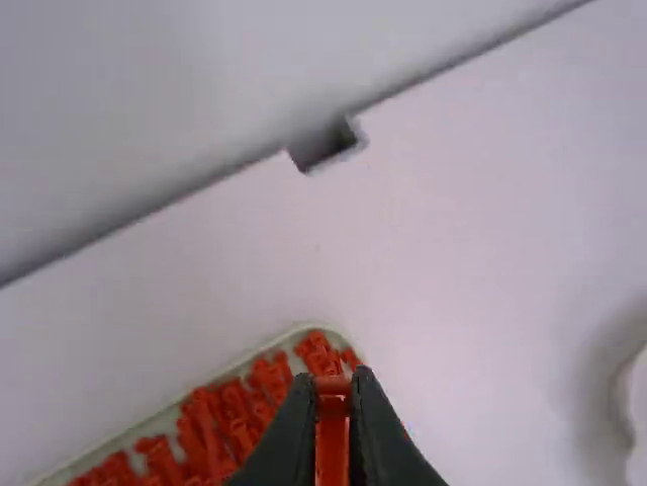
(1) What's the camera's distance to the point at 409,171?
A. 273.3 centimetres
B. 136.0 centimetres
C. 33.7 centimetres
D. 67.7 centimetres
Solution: C
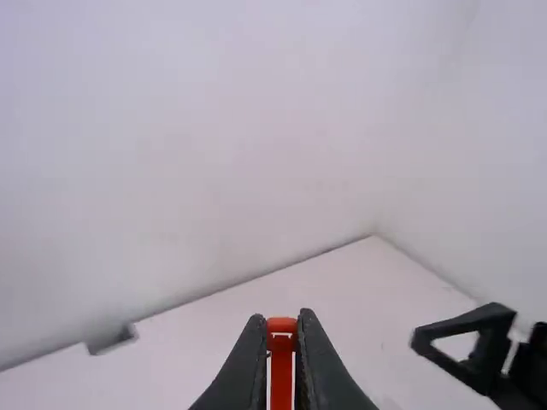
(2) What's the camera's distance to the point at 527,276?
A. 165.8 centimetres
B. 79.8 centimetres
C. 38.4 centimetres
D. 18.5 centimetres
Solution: B
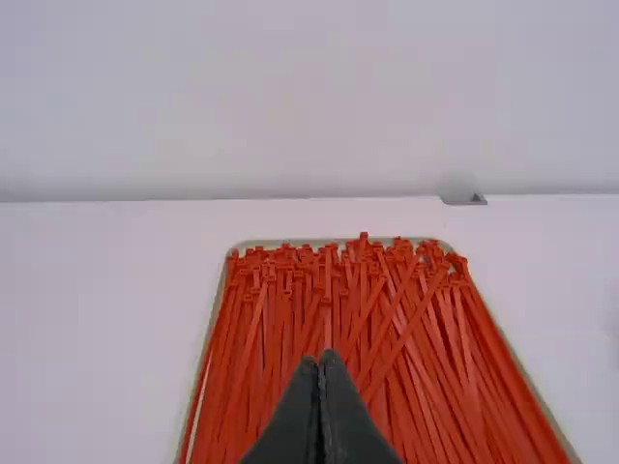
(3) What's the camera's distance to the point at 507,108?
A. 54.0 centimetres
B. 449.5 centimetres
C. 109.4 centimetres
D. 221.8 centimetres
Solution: A
